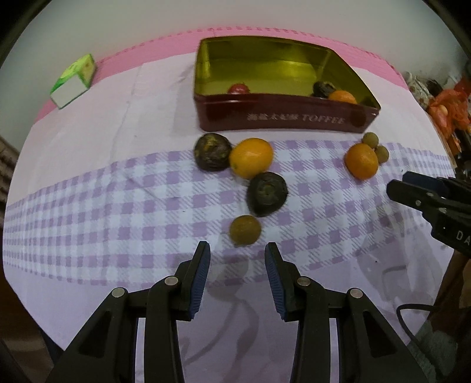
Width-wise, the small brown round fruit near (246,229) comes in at 2.5 cm.
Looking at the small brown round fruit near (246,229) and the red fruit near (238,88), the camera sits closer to the small brown round fruit.
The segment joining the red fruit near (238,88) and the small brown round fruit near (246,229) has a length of 16.0 cm.
